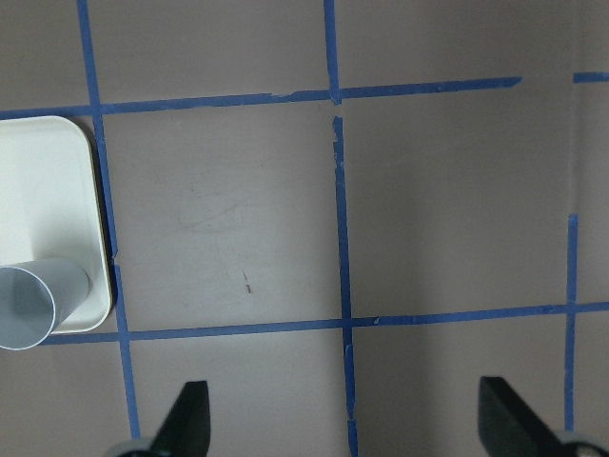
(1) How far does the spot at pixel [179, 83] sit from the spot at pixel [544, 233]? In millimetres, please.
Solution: about 404 millimetres
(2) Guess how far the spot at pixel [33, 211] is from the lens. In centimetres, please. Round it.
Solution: about 45 centimetres
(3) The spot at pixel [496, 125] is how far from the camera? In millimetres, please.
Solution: about 444 millimetres
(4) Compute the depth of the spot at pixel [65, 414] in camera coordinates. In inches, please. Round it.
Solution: about 19 inches
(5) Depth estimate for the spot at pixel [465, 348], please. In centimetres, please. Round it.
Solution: about 48 centimetres
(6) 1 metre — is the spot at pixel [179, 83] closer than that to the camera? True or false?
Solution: true
